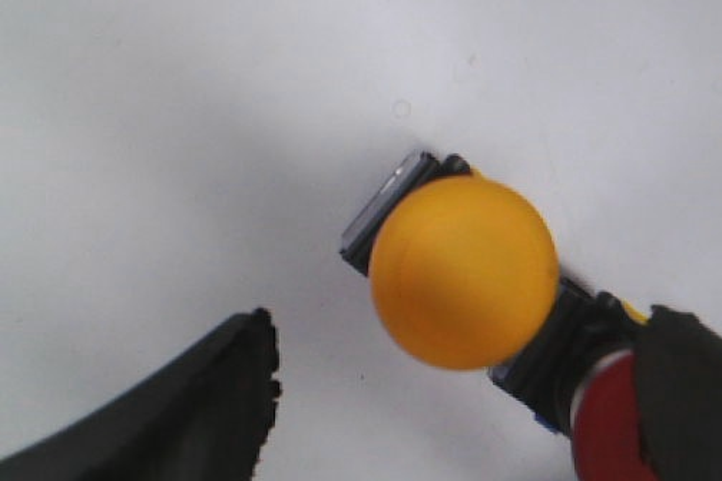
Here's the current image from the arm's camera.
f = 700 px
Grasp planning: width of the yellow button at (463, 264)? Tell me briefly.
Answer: Close to 3.8 cm.
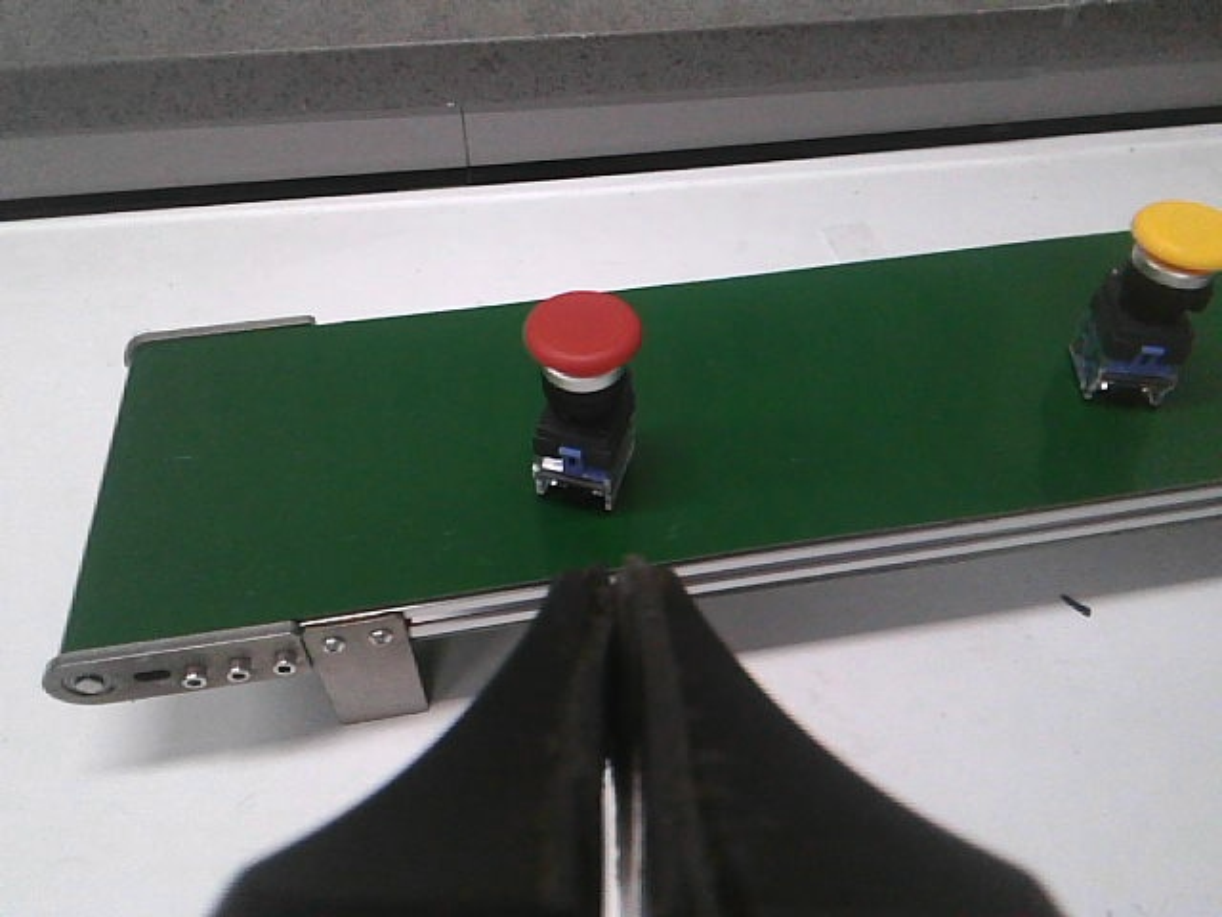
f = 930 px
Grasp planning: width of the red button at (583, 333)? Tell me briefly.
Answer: Close to 3.7 cm.
